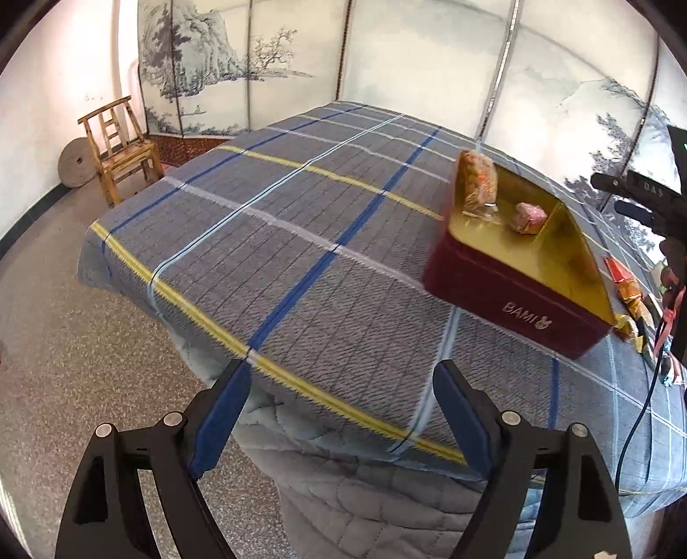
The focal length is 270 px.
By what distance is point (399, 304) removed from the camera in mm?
186

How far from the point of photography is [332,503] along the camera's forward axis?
202 mm

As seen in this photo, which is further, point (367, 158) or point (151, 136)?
point (151, 136)

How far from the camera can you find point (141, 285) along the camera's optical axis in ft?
0.580

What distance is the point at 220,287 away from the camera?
0.574 feet

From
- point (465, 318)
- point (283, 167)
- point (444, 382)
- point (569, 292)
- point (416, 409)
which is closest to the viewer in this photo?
point (444, 382)

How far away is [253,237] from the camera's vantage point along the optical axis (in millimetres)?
213

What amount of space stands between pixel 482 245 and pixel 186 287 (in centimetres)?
27.1

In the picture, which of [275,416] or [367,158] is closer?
[275,416]

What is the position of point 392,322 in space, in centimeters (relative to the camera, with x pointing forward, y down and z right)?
(17.6, 2.9, 3.3)

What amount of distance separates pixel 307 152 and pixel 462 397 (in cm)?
35.5

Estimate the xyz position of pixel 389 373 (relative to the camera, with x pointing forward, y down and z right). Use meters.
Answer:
(0.151, 0.055, 0.027)

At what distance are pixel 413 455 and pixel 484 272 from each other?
0.127 metres

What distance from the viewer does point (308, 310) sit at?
17.3cm

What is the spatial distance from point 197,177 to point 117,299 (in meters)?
0.970

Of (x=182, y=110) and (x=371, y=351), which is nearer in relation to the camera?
(x=371, y=351)

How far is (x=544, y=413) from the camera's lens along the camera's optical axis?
0.136 m

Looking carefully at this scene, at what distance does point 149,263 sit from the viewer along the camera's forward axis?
0.591ft

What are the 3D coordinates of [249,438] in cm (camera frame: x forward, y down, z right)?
(34.2, 24.1, -14.4)

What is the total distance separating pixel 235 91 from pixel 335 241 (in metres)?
1.243

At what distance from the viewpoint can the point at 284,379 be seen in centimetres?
14.6

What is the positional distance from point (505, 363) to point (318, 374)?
132 millimetres

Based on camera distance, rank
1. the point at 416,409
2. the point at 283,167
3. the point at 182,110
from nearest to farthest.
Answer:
1. the point at 416,409
2. the point at 283,167
3. the point at 182,110
